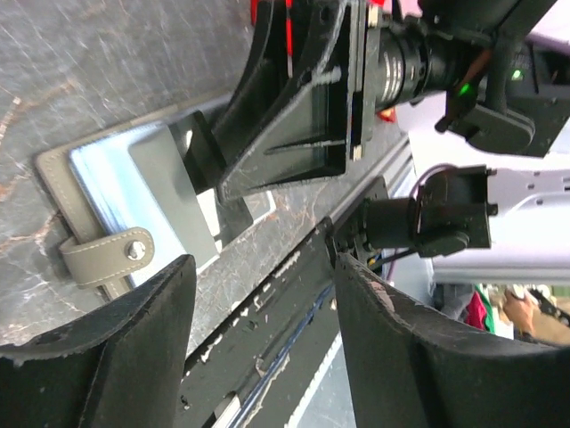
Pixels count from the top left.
> Need to know the nearer one: the point at (4, 193) or the point at (466, 266).
The point at (4, 193)
> Estimate the distance between the camera and the point at (369, 277). Give it in cm.
11.4 cm
> distance camera the point at (354, 116)
Give it in cm.
23.4 cm
> the depth at the point at (7, 60)? Give it in cm.
16.7 cm
> What's the z-distance of the point at (140, 119) from the camera? Give it in cm.
22.5 cm
> Taking depth into account, what's the distance between the point at (140, 119) and the point at (466, 266)? Give it in cm.
70.2 cm
> is the camera less than 20 cm away from the point at (549, 99)
True or false?
False
